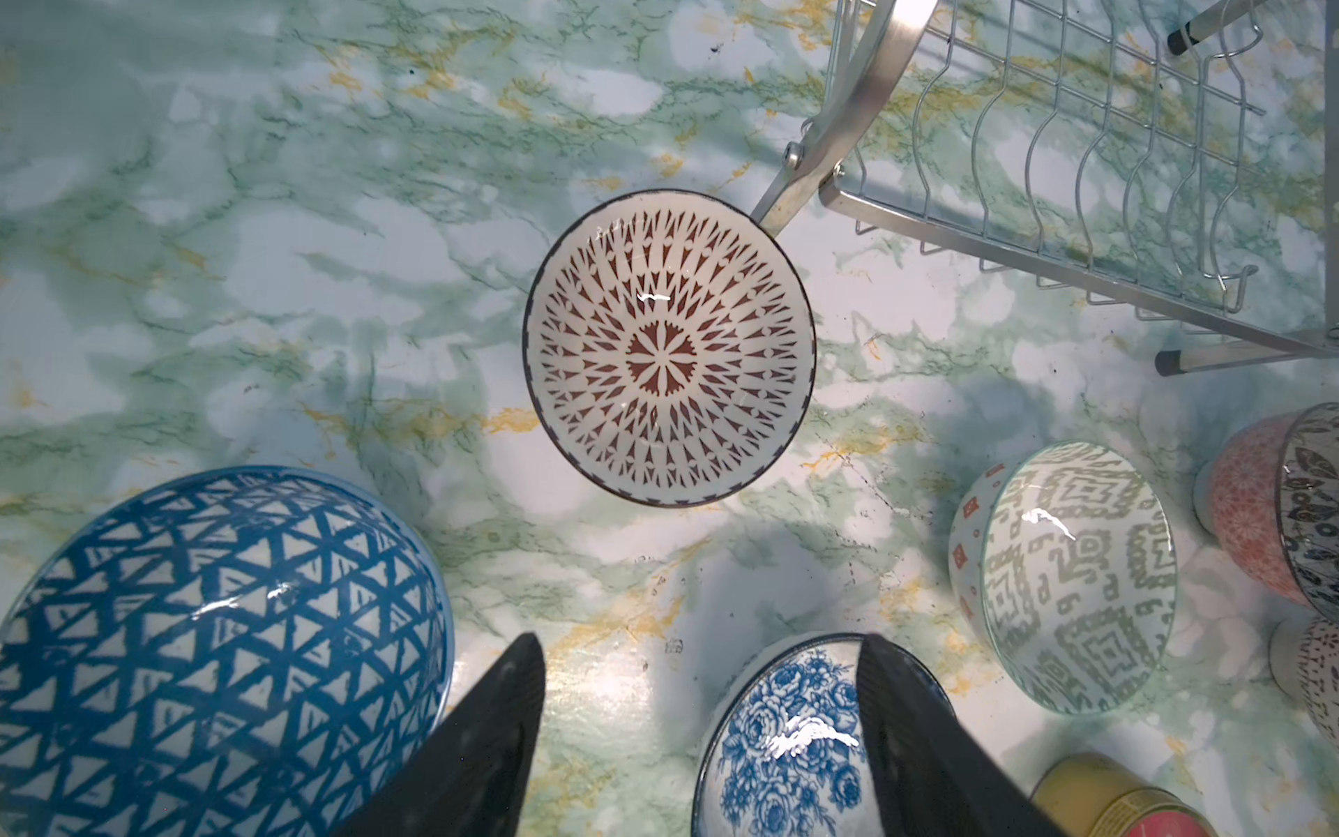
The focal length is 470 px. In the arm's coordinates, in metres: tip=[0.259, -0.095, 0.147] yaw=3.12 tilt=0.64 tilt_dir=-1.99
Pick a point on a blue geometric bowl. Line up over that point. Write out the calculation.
Blue geometric bowl: at (225, 652)
Going straight down, the gripper lands at: (613, 538)
Gap right in the picture: about -0.144 m
Gap up in the picture: about -0.030 m
Picture right, in the arm's axes = (cos(yaw), sin(yaw)) = (cos(3.12), sin(3.12)) = (-1.000, 0.022)
Picture up, in the arm's axes = (-sin(yaw), cos(yaw)) = (-0.022, -1.000)
Move = gap right * picture right + gap up * picture up = -0.144 * (-1.000, 0.022) + (-0.030) * (-0.022, -1.000) = (0.145, 0.027) m
Goal = tip + move = (0.259, -0.095) + (0.145, 0.027) = (0.404, -0.068) m
Distance to move = sqrt(0.145^2 + 0.027^2) = 0.147 m
Lined up before the move (within 0.02 m)? 0.147 >= 0.02, so no
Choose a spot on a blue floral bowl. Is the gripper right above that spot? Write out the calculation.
Blue floral bowl: at (783, 777)
Going straight down, the gripper lands at: (613, 538)
Gap right in the picture: about 0.081 m
Gap up in the picture: about -0.107 m
Picture right, in the arm's axes = (cos(yaw), sin(yaw)) = (cos(3.12), sin(3.12)) = (-1.000, 0.022)
Picture up, in the arm's axes = (-sin(yaw), cos(yaw)) = (-0.022, -1.000)
Move = gap right * picture right + gap up * picture up = 0.081 * (-1.000, 0.022) + (-0.107) * (-0.022, -1.000) = (-0.079, 0.109) m
Goal = tip + move = (0.259, -0.095) + (-0.079, 0.109) = (0.180, 0.014) m
Distance to move = sqrt((-0.079)^2 + 0.109^2) = 0.135 m
Lined up (within 0.02 m)? 0.135 >= 0.02, so no
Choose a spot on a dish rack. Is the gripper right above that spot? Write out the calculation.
Dish rack: at (1067, 68)
Going straight down, the gripper lands at: (613, 538)
Gap right in the picture: about 0.306 m
Gap up in the picture: about 0.286 m
Picture right, in the arm's axes = (cos(yaw), sin(yaw)) = (cos(3.12), sin(3.12)) = (-1.000, 0.022)
Picture up, in the arm's axes = (-sin(yaw), cos(yaw)) = (-0.022, -1.000)
Move = gap right * picture right + gap up * picture up = 0.306 * (-1.000, 0.022) + 0.286 * (-0.022, -1.000) = (-0.312, -0.279) m
Goal = tip + move = (0.259, -0.095) + (-0.312, -0.279) = (-0.053, -0.374) m
Distance to move = sqrt((-0.312)^2 + (-0.279)^2) = 0.419 m
Lined up (within 0.02 m)? 0.419 >= 0.02, so no
